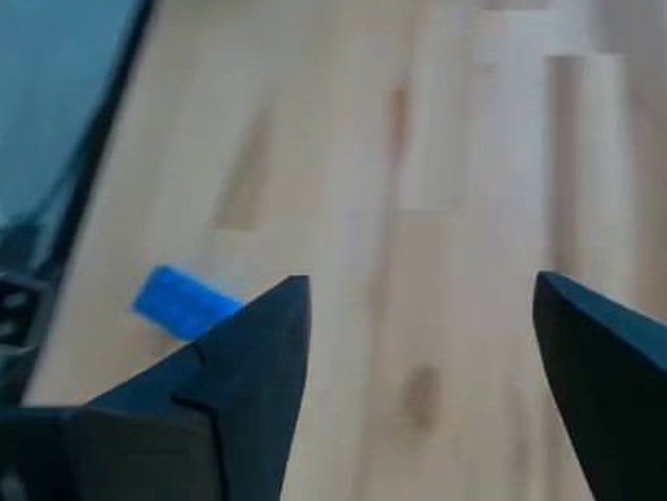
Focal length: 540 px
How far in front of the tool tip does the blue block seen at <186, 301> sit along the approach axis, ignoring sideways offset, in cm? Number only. 18.1
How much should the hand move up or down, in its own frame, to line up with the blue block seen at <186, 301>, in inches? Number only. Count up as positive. -4.3
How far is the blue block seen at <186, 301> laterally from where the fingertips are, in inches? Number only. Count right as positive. -4.9
